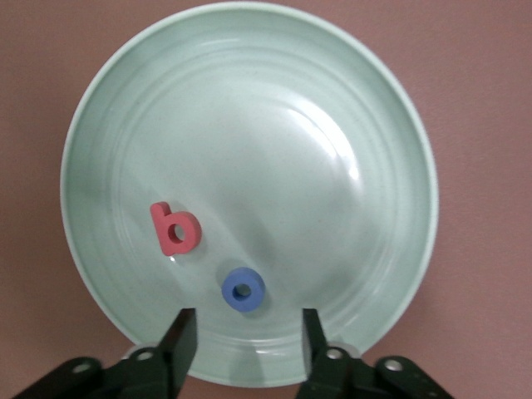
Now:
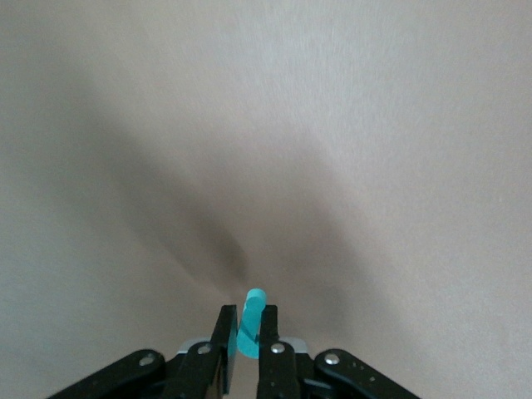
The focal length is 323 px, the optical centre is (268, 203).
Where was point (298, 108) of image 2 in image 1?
out of view
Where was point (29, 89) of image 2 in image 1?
out of view
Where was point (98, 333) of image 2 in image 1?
out of view
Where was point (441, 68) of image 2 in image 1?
out of view
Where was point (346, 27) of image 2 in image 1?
out of view
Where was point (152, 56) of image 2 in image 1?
out of view
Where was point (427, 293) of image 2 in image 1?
out of view
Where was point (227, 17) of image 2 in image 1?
out of view
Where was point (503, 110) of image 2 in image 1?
out of view
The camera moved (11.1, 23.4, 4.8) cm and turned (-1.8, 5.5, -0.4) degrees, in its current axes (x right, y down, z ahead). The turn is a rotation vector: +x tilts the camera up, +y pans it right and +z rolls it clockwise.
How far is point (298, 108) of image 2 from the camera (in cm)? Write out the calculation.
In image 1: out of view, so can't triangulate
Depth ≈ 16.4 cm
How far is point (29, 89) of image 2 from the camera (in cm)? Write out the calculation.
In image 1: out of view, so can't triangulate
Depth ≈ 17.2 cm
